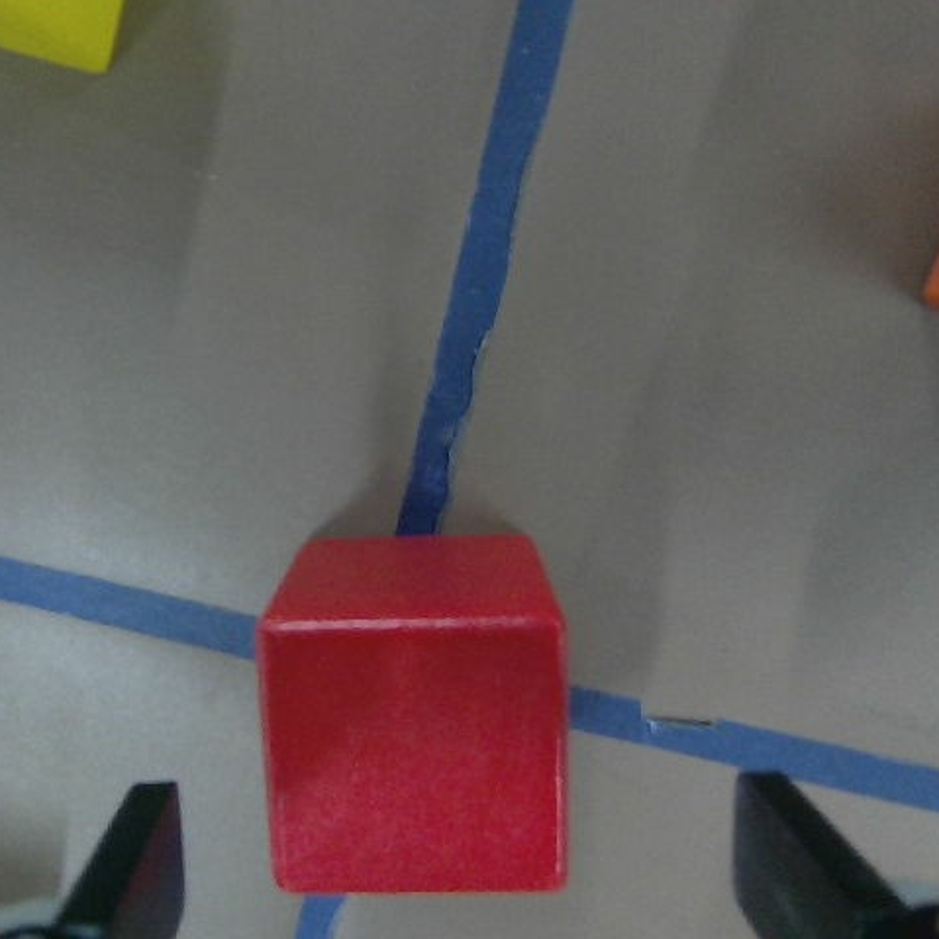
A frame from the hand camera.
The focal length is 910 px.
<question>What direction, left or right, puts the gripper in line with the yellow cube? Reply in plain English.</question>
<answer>Left, no doubt.</answer>
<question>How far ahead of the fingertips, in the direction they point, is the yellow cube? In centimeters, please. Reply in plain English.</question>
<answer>0.9 centimeters in the pointing direction.</answer>
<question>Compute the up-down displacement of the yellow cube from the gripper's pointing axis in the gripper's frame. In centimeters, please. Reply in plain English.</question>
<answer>The yellow cube is 13.4 centimeters up.</answer>
